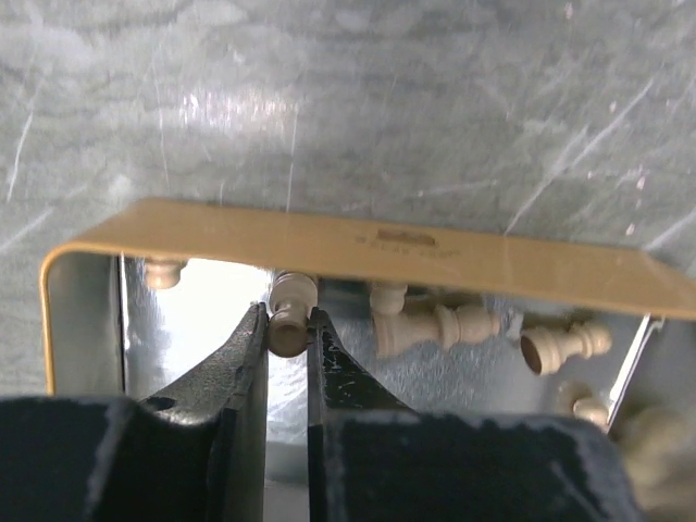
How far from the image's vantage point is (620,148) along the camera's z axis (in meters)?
0.16

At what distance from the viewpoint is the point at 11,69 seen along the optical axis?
5.45 inches

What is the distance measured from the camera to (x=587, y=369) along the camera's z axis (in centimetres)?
18.2

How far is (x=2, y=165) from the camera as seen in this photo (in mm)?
148

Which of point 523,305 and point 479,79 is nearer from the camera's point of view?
point 479,79

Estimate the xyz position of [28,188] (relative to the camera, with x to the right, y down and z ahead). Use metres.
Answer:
(-0.109, -0.025, 0.151)

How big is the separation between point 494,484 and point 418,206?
133 millimetres

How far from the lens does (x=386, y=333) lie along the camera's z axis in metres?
0.15

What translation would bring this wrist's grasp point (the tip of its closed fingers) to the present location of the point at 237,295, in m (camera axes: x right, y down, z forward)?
(-0.022, -0.006, 0.017)

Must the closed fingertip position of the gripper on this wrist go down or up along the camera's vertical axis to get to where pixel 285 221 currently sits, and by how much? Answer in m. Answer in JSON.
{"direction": "up", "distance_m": 0.031}

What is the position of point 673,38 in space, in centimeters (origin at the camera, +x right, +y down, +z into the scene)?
(9.7, -6.6, 14.7)

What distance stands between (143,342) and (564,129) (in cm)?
16.3

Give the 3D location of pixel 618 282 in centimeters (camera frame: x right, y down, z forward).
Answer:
(7.6, 0.6, 13.8)

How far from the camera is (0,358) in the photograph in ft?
0.56

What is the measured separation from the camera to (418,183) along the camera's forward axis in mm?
157

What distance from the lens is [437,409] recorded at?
187mm

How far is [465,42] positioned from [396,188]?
0.05 meters

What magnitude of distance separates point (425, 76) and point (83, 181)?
0.12 meters

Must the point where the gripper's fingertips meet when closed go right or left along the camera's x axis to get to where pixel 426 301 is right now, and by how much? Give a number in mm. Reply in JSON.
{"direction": "right", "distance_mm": 44}

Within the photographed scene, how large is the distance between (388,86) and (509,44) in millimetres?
38

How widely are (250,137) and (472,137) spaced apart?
7.1cm

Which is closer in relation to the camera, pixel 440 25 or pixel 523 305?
pixel 440 25

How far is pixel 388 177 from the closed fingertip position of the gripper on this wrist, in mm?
55

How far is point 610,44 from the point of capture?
0.480 feet
